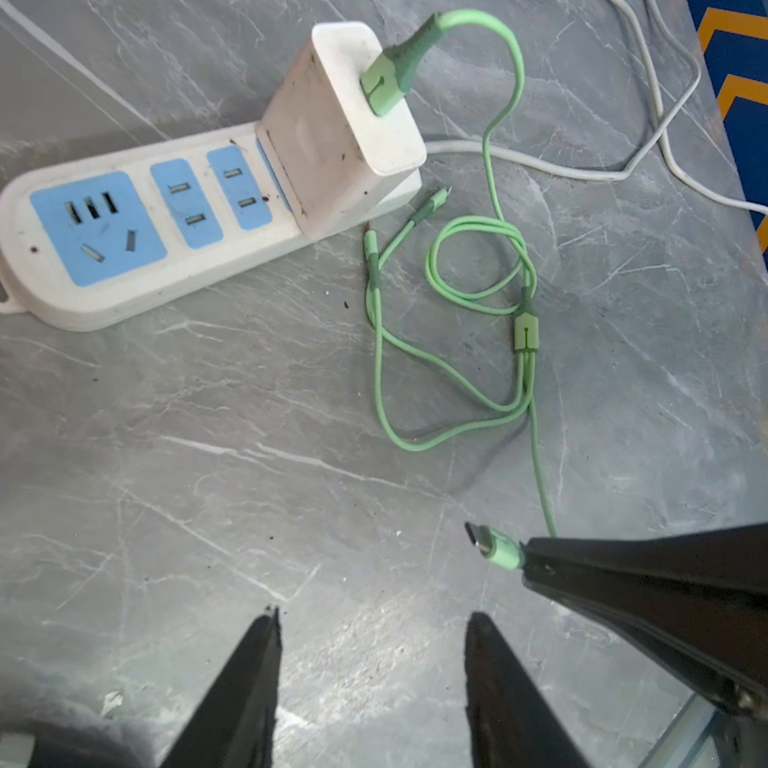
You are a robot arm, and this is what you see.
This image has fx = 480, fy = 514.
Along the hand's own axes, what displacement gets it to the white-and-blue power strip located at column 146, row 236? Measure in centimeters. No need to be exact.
Left: 9 cm; up: 5 cm; forward: 12 cm.
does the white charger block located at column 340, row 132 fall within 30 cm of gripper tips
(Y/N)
Y.
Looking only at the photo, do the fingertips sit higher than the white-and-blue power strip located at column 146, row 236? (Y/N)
N.
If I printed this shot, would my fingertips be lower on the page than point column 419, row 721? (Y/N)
N.
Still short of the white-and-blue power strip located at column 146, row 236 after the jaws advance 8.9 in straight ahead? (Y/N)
N.
